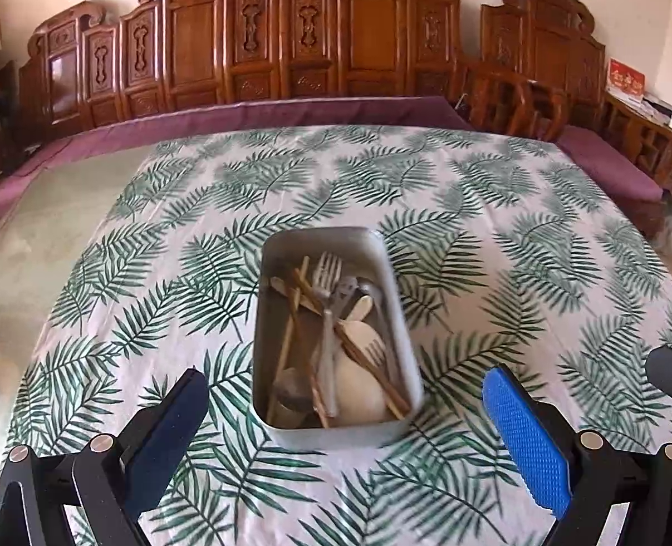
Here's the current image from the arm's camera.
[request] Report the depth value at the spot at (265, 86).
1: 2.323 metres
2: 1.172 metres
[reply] 2
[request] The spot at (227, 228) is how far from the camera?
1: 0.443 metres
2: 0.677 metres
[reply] 1
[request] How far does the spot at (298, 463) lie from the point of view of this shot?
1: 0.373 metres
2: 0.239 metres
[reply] 2
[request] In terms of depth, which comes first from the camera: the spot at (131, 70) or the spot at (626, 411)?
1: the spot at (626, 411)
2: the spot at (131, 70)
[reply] 1
